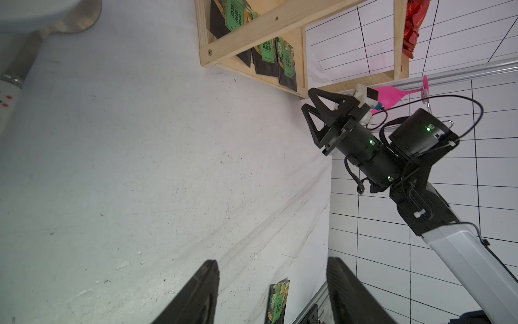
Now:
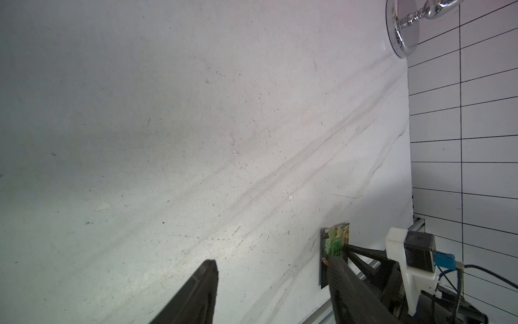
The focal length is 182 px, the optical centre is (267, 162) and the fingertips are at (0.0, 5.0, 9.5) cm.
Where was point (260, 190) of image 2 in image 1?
[237, 250]
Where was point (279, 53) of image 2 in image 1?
[266, 145]
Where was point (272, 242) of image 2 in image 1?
[237, 298]
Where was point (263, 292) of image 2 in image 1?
out of view
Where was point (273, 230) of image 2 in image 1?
[240, 286]
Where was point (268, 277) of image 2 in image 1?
out of view
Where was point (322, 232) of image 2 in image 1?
[271, 288]
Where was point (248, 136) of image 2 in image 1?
[237, 205]
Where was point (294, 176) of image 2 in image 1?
[260, 238]
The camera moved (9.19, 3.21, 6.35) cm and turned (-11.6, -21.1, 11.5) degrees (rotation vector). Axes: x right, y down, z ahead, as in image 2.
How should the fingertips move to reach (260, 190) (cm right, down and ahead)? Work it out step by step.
In image 1: (237, 250)
Lens distortion: small
Without the rotation = (237, 250) rotated by (11.6, 21.1, -11.5) degrees = (318, 207)
Parallax in x = 318 - 260 = 58 px
Pixels from centre = 318 - 267 = 51 px
Depth = (focal length * move right - pixels from centre * move ahead) / parallax = (182 * 9.19 - 51 * 6.35) / 58 = (1672.58 - 323.85) / 58 = 1348.73 / 58 = 23.3 cm
Right of the camera ≈ -0.8 cm
Down from the camera ≈ 3.3 cm
Offset = (right, down, depth) - fingertips = (-0.8, 3.3, 23.3) - (0.0, 5.0, 9.5) = (-0.8, -1.7, 13.8) cm
Between the fingers? no
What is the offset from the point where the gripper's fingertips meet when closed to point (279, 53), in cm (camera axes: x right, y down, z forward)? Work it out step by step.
In image 1: (266, 145)
Lens distortion: small
Without the rotation = (266, 145) rotated by (11.6, 21.1, -11.5) degrees = (329, 97)
Parallax in x = 329 - 279 = 50 px
Pixels from centre = 329 - 267 = 62 px
Depth = (focal length * move right - pixels from centre * move ahead) / parallax = (182 * 9.19 - 62 * 6.35) / 50 = (1672.58 - 393.7) / 50 = 1278.88 / 50 = 25.6 cm
Right of the camera ≈ 1.8 cm
Down from the camera ≈ -14.5 cm
Offset = (right, down, depth) - fingertips = (1.8, -14.5, 25.6) - (0.0, 5.0, 9.5) = (1.8, -19.5, 16.1) cm
Between the fingers? no
